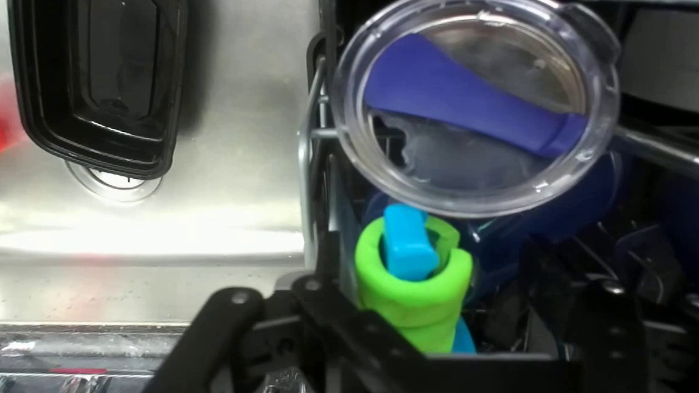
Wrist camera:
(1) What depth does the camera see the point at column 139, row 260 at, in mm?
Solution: 578
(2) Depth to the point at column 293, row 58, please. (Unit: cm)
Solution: 46.2
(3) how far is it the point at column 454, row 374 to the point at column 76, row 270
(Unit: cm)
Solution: 61.2
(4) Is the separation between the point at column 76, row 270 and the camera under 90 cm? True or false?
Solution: True.
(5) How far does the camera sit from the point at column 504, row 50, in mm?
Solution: 155
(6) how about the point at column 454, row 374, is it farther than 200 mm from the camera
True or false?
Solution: False.
